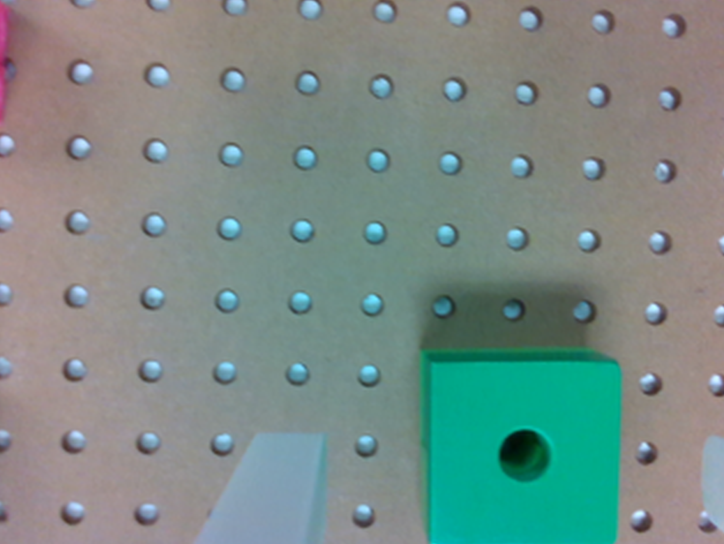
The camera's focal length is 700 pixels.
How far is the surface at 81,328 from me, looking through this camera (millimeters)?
246 mm

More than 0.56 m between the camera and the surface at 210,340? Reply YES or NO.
NO

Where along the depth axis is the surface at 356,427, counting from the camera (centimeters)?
25.2 cm

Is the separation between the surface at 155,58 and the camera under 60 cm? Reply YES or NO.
YES

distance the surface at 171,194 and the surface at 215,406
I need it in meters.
0.076 m

